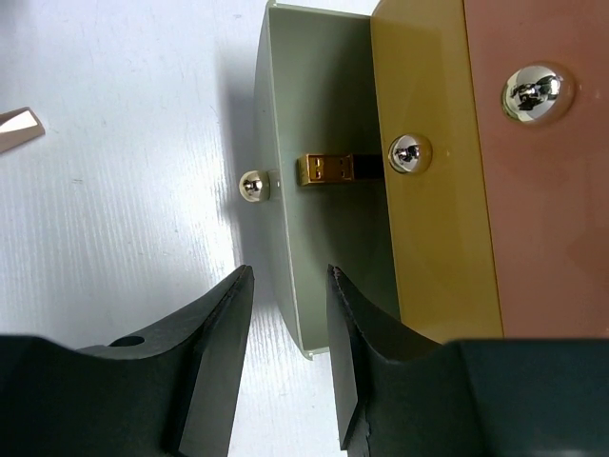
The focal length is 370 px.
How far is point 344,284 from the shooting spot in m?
0.124

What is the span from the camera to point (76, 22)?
10.98 inches

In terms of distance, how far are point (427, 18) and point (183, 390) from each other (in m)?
0.207

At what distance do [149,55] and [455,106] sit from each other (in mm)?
241

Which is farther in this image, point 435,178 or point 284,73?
point 284,73

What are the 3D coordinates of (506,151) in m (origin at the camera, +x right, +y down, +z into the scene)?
(0.083, -0.034, 0.151)

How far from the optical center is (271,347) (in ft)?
0.995

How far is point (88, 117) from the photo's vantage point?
0.276m

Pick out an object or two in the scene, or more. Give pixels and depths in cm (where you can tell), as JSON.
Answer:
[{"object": "pulled-out grey-green drawer", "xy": [285, 143]}, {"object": "yellow drawer", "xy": [428, 239], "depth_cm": 20.3}]

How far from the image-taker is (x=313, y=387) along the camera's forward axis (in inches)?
12.25

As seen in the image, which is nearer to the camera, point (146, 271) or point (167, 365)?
point (167, 365)

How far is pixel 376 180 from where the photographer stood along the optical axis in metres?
0.304

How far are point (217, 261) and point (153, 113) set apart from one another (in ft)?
0.414

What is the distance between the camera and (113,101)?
0.926ft

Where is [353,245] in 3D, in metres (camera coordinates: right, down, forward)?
(0.039, 0.009, 0.302)

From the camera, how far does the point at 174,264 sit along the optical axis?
286 millimetres

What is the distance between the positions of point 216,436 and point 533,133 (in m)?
0.148

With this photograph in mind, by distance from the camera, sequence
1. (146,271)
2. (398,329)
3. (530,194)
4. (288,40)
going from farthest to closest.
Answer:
(146,271), (288,40), (530,194), (398,329)
